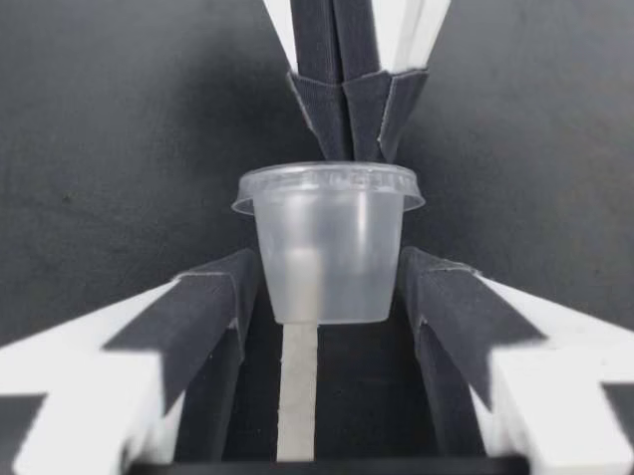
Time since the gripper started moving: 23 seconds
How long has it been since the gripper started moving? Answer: It has been 23 seconds since the gripper started moving.
In this image, is point (270, 151) over 0.39 m away from the camera? Answer yes or no. Answer: no
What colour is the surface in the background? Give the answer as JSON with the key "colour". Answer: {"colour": "black"}
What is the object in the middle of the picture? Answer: A small lidded cup
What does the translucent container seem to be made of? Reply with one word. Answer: Plastic
nearer the camera? point (69, 148) or the cup located at (327, 247) Answer: the cup located at (327, 247)
